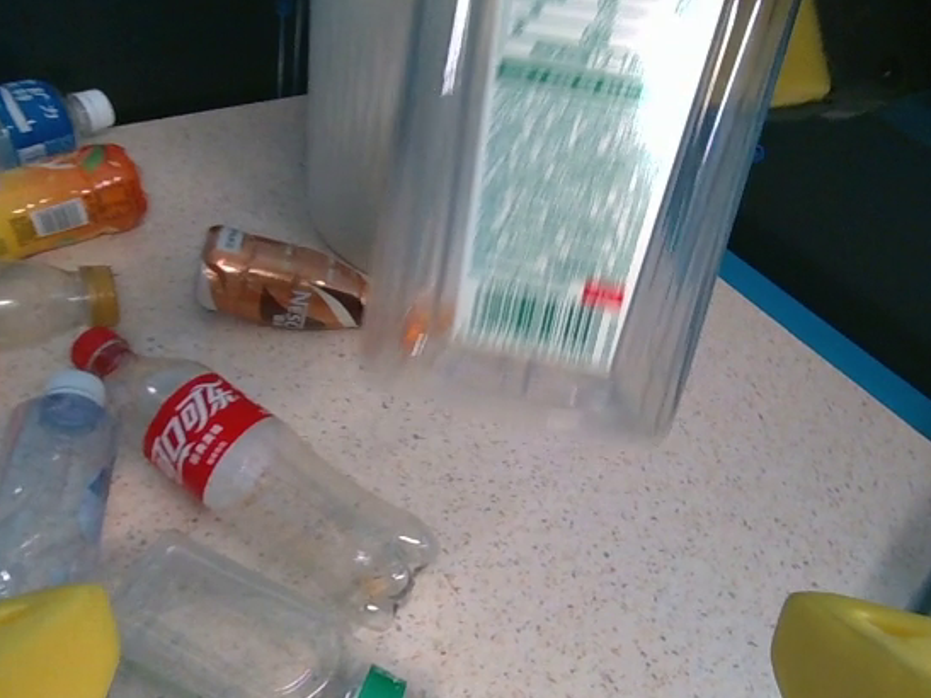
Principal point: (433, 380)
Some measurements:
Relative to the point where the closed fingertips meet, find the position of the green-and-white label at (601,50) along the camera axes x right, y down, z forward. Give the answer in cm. [2.2, -8.0, -0.1]
